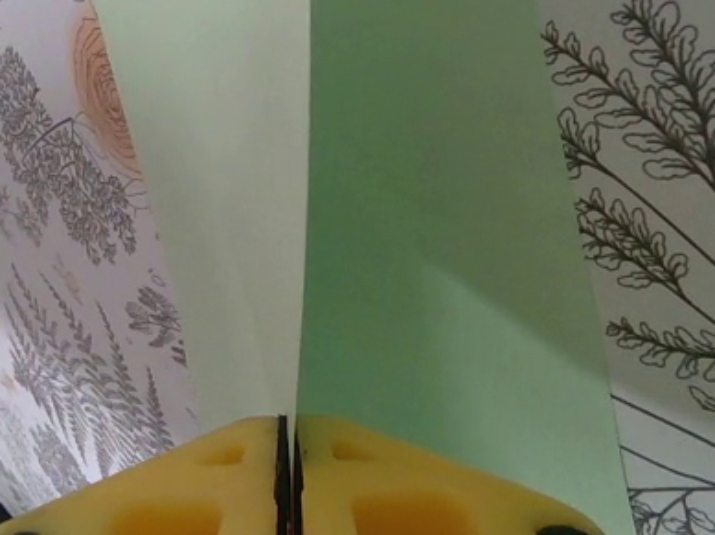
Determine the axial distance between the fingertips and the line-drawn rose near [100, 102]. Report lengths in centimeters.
Estimated 10.1 centimeters.
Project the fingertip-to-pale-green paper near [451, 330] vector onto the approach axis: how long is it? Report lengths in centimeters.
Roughly 2.3 centimeters.
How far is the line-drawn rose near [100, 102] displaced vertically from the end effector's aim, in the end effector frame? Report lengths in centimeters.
Move 1.2 centimeters up.
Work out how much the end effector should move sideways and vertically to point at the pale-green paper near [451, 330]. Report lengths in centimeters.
Go 2.6 centimeters to the right and 0.1 centimeters up.
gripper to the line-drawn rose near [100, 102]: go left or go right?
From what I can see, left.
